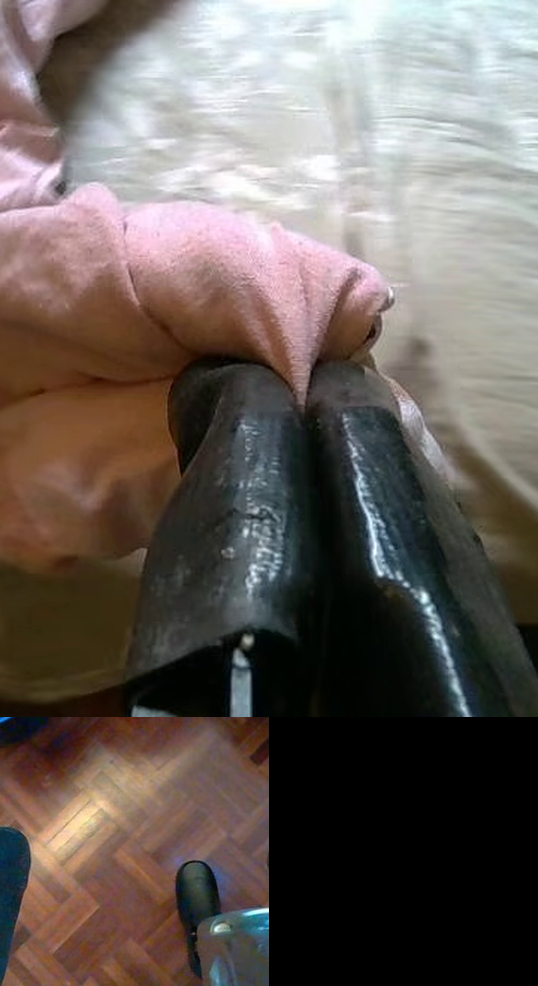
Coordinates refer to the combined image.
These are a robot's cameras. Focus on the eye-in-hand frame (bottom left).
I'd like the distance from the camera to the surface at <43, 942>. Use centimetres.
I'd say 66.0 centimetres.
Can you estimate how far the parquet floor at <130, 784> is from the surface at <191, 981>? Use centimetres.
About 36.2 centimetres, straight-line.
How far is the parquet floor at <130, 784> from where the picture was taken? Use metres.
0.670 metres or so.
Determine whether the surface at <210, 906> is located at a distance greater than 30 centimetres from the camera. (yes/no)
yes
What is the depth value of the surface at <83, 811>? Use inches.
Close to 26.4 inches.
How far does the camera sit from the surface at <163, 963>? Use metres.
The surface at <163, 963> sits about 0.654 metres away.
